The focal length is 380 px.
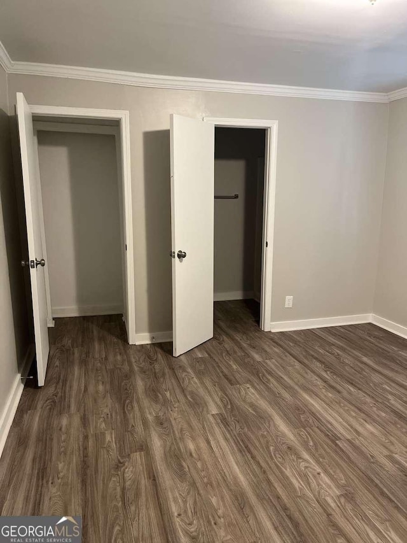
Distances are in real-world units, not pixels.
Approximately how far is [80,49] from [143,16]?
74 cm

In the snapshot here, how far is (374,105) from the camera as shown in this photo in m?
3.94

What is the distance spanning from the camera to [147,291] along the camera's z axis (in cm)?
363

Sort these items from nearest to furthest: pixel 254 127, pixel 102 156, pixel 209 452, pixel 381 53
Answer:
pixel 209 452 → pixel 381 53 → pixel 254 127 → pixel 102 156

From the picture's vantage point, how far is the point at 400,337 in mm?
3904

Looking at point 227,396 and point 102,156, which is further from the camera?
point 102,156

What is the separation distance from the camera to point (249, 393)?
2777 mm

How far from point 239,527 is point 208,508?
0.55 ft

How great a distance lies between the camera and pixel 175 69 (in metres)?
3.08

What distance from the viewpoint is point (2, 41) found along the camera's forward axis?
8.25 feet

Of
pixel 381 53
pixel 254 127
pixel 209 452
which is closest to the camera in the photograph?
pixel 209 452

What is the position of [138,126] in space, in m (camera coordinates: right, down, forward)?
(-0.57, -1.28, 3.34)

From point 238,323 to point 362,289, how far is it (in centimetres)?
146

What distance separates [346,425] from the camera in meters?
2.40

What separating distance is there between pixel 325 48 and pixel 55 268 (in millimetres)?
3516

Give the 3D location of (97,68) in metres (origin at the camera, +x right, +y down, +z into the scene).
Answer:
(-0.86, -1.65, 3.07)

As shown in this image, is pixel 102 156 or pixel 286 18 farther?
pixel 102 156

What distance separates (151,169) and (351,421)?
2.58m

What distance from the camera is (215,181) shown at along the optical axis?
5023mm

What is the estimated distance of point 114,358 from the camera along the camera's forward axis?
3.36 m

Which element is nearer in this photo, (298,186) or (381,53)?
(381,53)

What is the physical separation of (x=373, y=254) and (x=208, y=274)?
1977 mm

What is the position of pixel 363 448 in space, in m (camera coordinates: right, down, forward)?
(0.93, 1.02, 2.18)
